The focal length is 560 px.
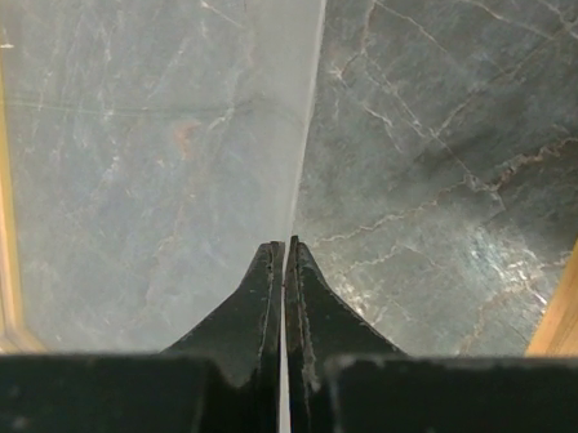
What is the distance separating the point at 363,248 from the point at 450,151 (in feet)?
0.154

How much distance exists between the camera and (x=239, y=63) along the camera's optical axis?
0.639 ft

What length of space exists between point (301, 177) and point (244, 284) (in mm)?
88

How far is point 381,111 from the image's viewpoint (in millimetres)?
166

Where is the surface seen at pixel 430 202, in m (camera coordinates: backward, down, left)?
(-0.165, -0.004, -0.042)

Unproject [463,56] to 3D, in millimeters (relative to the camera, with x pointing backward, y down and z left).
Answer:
(-145, -43, -46)

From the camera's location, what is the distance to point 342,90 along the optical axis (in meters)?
0.172

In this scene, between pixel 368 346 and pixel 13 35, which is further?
pixel 13 35

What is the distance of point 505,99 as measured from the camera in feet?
0.467

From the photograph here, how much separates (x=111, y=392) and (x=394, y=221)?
0.492 ft

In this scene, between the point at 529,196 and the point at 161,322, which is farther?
the point at 161,322

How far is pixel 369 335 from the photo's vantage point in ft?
0.280

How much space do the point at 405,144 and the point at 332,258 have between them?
5.2 centimetres

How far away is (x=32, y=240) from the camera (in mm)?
347

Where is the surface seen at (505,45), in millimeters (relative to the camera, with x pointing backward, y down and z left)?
(-138, -43, -54)

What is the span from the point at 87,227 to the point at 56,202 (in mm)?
29

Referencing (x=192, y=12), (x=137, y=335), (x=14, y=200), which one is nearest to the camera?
(x=192, y=12)

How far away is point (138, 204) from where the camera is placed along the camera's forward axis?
0.858 ft

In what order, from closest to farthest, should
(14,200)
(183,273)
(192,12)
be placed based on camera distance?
(192,12) → (183,273) → (14,200)

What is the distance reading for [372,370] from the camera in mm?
33

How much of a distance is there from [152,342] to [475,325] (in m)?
0.180

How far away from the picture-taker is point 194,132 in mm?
221
